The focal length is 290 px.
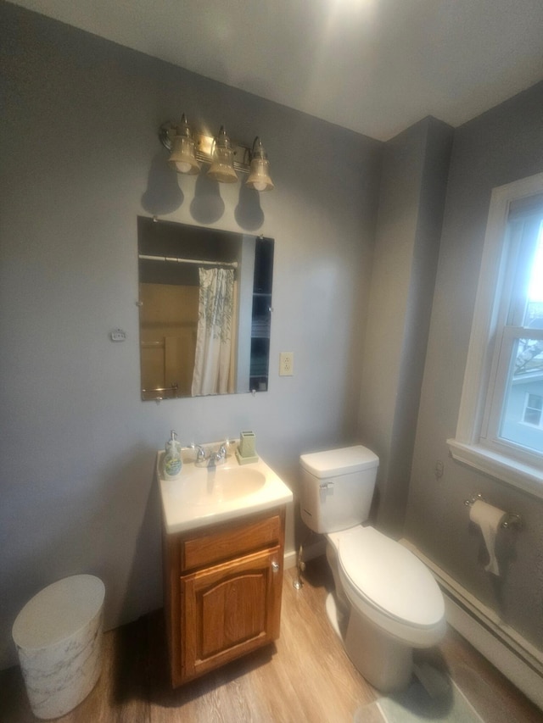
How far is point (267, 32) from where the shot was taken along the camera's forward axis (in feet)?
3.25

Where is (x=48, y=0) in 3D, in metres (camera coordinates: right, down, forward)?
(-0.68, -1.11, 0.89)

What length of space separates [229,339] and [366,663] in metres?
1.49

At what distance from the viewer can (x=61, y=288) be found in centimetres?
107

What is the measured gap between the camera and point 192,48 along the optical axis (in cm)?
106

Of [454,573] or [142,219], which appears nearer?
[142,219]

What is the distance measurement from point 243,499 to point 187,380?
57 cm

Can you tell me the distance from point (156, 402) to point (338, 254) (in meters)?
1.19

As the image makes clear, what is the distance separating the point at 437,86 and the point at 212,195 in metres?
1.02

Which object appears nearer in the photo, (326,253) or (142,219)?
(142,219)

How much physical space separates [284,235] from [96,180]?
79 cm

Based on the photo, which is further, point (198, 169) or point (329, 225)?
point (329, 225)

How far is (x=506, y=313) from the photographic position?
1.33 meters

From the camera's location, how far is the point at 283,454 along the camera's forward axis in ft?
5.28

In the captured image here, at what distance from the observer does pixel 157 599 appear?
1407 millimetres

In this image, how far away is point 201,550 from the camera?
3.36 feet

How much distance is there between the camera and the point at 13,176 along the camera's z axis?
0.96 meters

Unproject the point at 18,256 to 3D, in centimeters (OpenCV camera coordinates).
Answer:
(-88, -36, 100)

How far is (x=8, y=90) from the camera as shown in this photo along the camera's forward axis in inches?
36.6

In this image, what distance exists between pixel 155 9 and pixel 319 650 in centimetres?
251

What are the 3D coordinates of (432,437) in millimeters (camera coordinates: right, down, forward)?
(874, 415, 1577)
